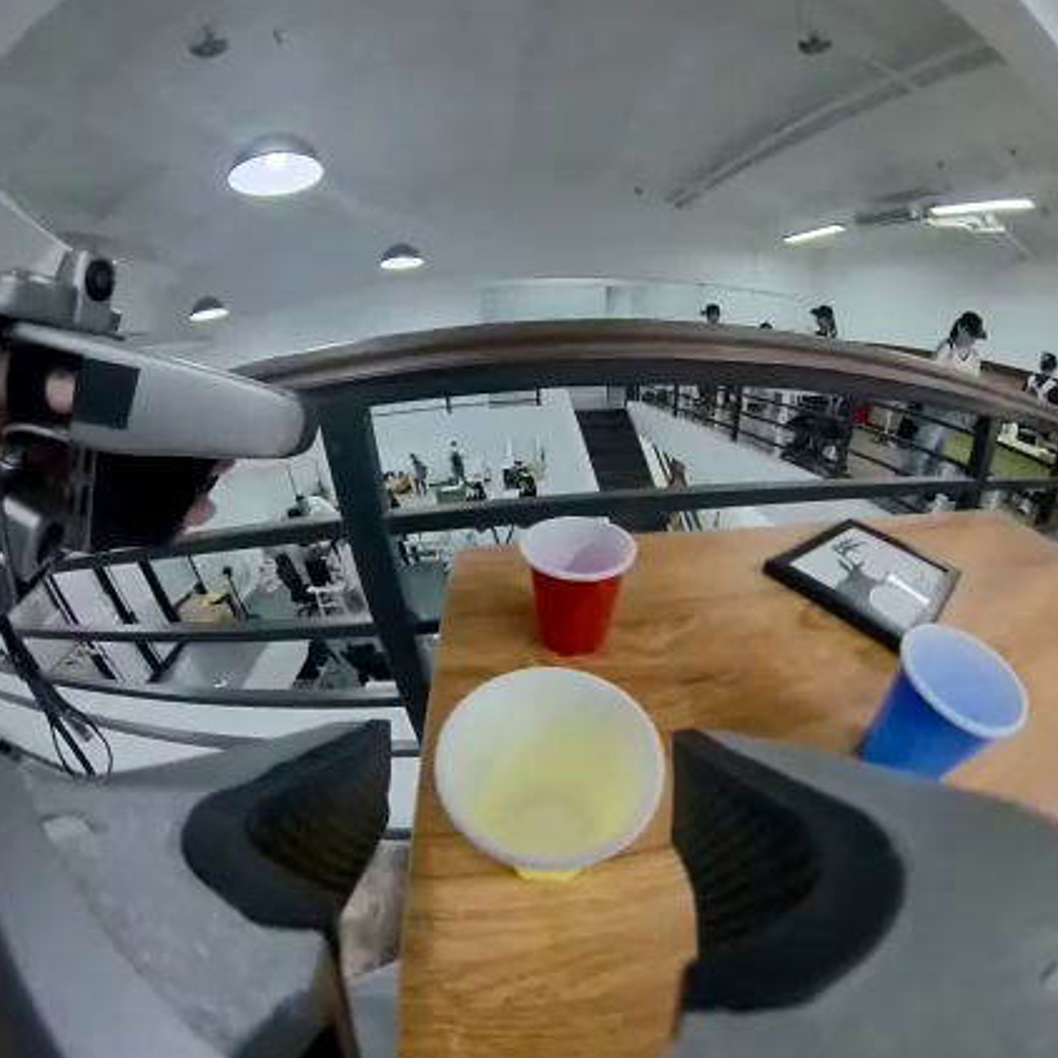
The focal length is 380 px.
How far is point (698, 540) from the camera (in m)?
0.397
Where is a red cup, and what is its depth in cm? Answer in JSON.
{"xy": [575, 582], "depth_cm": 21.7}
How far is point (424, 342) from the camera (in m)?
0.398
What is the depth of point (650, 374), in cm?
43.1
